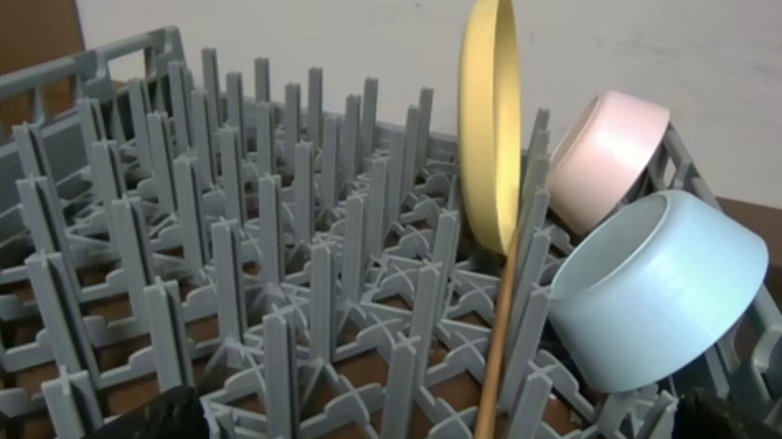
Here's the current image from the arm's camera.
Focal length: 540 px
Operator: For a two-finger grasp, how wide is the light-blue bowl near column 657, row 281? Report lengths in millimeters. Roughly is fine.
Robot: About 101 mm across.
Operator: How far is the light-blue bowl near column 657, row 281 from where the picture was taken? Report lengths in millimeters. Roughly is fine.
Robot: That's 241 mm.
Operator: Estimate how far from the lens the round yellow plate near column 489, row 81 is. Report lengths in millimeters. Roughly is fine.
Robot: It's roughly 294 mm from the lens.
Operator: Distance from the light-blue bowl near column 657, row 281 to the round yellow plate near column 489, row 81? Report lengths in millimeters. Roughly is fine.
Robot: The distance is about 137 mm.
